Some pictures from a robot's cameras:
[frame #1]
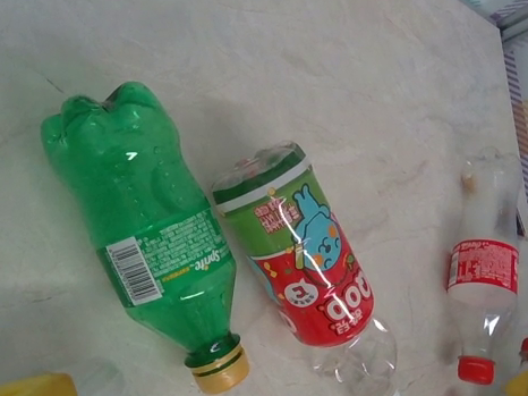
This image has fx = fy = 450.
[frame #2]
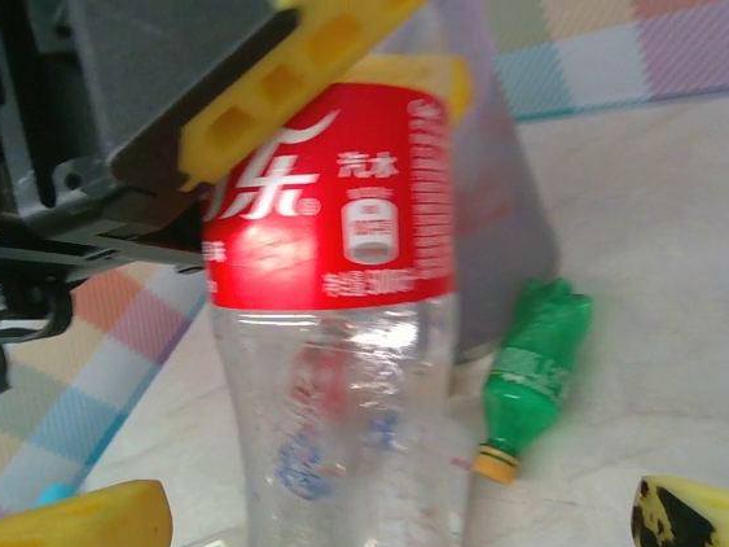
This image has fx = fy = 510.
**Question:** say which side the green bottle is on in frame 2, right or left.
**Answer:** right

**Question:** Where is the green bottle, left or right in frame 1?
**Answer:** left

